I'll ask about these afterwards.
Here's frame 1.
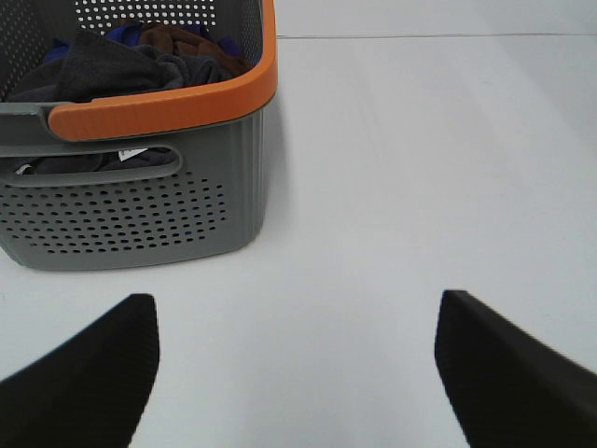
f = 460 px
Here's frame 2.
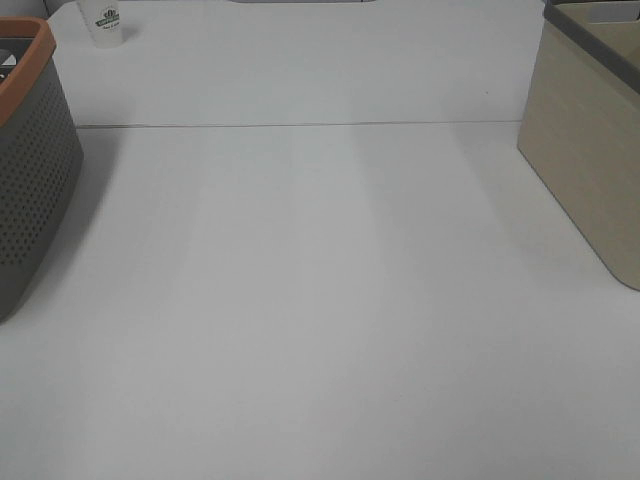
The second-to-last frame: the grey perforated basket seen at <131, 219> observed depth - 14.3 inches
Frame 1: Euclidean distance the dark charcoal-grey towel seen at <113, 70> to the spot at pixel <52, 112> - 6.0 inches
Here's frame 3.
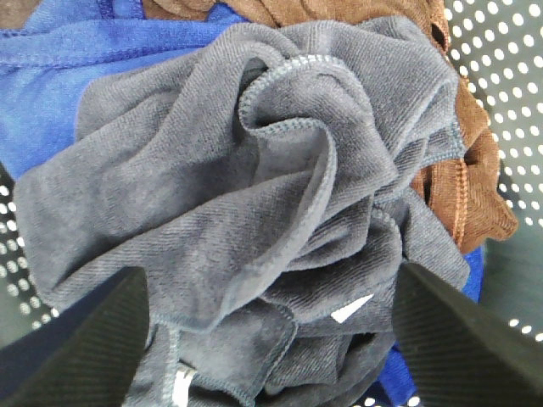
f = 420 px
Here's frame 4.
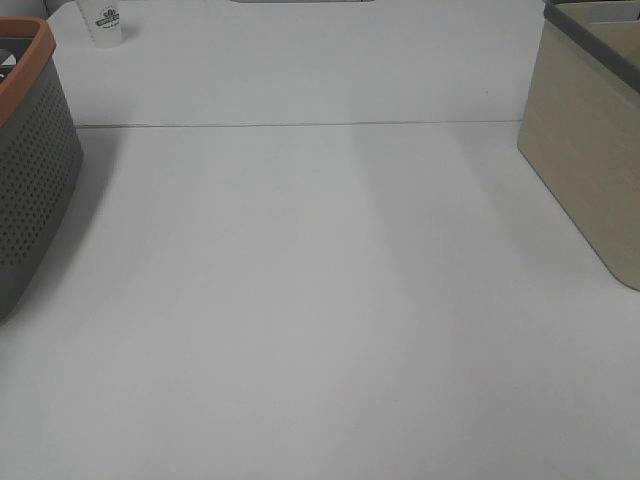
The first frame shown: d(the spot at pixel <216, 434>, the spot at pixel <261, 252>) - 6.4 inches
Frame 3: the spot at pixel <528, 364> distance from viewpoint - 2.8 inches
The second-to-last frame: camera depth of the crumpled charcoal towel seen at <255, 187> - 6.9 inches
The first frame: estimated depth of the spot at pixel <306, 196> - 19.3 inches
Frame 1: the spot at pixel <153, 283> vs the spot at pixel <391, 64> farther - the spot at pixel <391, 64>
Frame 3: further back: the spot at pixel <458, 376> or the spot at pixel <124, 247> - the spot at pixel <124, 247>
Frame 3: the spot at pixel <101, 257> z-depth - 7.2 inches
